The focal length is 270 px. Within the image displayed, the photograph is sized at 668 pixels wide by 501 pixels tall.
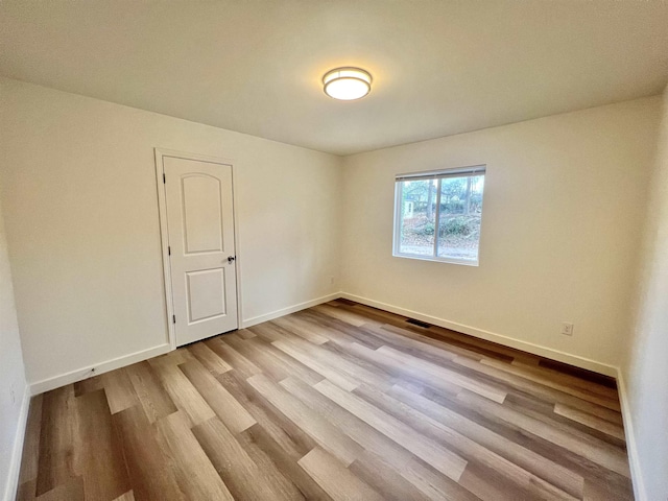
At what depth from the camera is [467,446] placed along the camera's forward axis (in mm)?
1659

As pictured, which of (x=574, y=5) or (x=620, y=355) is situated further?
(x=620, y=355)

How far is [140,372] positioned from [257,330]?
122cm

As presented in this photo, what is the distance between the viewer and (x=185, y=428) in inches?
70.3

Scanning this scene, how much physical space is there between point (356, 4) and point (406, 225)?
9.23 ft

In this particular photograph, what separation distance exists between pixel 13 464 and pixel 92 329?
110cm

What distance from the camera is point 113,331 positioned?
244 centimetres

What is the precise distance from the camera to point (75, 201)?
7.12 ft

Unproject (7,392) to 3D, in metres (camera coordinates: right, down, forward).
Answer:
(-1.86, 0.81, 1.52)

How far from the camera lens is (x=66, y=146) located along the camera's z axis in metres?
2.10

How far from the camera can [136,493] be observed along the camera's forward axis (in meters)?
1.36

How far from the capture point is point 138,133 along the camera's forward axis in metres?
2.43

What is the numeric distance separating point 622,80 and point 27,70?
4013mm

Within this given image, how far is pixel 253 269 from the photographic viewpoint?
3439 mm

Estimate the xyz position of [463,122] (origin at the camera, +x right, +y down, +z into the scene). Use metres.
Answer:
(1.32, -1.30, 2.71)

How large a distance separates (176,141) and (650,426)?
12.9 ft

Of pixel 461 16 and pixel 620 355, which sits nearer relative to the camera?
pixel 461 16

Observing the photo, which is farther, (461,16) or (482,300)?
(482,300)

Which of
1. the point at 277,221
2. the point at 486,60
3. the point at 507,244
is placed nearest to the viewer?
the point at 486,60

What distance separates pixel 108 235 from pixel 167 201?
571 millimetres

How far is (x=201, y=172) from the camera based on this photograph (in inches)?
113

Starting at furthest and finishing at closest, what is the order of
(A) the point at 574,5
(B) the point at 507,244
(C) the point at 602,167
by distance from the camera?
(B) the point at 507,244, (C) the point at 602,167, (A) the point at 574,5

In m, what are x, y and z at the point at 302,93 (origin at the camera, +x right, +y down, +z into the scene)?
(-0.25, -1.24, 2.11)
